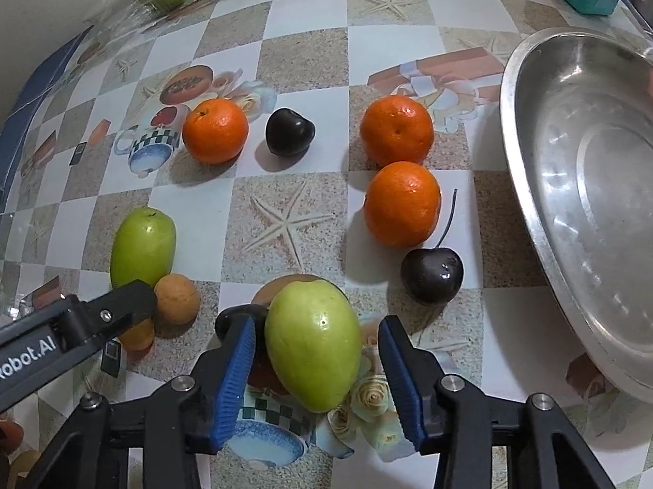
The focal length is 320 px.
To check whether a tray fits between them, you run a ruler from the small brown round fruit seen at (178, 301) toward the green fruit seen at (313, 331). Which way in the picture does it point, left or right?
right
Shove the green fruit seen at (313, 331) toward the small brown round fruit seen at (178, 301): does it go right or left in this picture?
left
